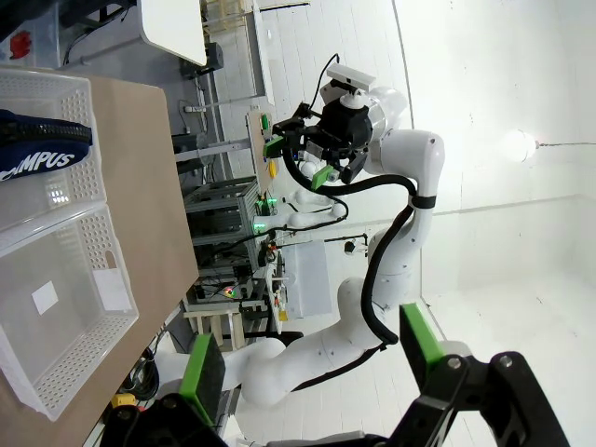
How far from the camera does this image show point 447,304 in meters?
4.457

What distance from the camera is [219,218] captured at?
286.1 cm

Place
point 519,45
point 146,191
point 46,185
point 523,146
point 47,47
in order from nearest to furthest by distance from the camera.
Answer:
point 46,185 → point 146,191 → point 47,47 → point 523,146 → point 519,45

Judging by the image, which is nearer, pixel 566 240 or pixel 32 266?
pixel 32 266

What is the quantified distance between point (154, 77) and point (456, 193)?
3.907 metres

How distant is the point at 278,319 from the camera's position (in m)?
2.528

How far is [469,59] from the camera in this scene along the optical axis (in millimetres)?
3600

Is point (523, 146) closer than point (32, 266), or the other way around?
point (32, 266)

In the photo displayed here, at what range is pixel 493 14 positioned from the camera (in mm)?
3307

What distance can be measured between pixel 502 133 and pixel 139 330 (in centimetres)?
469.6

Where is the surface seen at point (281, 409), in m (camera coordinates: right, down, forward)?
(-0.172, 1.795, 3.036)

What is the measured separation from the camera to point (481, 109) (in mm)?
3806

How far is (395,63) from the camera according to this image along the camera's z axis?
149.37 inches

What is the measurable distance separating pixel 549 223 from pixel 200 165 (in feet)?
15.958

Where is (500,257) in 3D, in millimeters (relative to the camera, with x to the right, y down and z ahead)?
(3018, 430, 4440)

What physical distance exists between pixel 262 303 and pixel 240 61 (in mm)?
3012

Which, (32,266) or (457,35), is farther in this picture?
(457,35)

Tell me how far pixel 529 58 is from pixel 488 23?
747 millimetres

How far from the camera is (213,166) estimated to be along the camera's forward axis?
3.755m

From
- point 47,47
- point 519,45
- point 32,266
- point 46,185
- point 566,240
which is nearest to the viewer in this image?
point 32,266

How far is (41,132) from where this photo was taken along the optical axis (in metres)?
0.318

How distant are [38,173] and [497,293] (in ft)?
17.142

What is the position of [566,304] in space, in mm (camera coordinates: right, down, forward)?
(3648, 1026, 3491)
